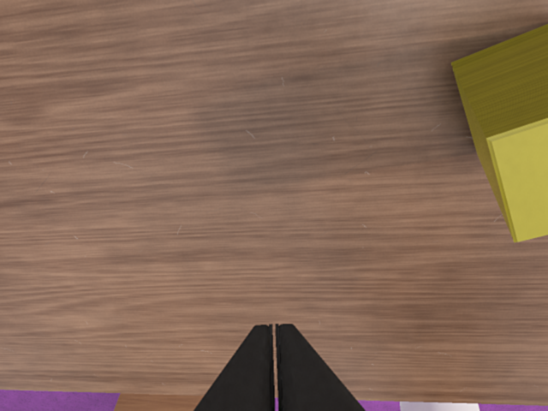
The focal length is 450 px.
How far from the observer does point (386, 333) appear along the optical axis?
31.3cm

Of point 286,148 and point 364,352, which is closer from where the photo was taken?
point 286,148

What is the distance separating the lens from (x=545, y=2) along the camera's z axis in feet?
0.556

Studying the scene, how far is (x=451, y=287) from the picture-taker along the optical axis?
0.276 metres

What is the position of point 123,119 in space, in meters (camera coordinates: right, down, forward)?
(-0.074, -0.043, 0.224)

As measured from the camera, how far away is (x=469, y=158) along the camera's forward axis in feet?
0.710

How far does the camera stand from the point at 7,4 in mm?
193

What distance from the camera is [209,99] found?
21.1cm

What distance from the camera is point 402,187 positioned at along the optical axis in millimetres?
232

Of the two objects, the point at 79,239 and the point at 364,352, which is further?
the point at 364,352

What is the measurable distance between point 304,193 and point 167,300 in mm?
139

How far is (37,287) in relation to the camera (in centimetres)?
32.3

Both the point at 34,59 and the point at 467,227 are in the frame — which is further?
the point at 467,227

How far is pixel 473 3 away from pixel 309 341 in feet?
0.790

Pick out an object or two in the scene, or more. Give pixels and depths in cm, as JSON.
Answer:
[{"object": "block", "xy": [511, 126], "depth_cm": 14.0}]

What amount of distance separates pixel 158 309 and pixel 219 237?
0.092 m

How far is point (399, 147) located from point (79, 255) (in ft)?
0.696

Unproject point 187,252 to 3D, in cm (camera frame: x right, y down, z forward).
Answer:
(-5.4, 2.9, 28.1)
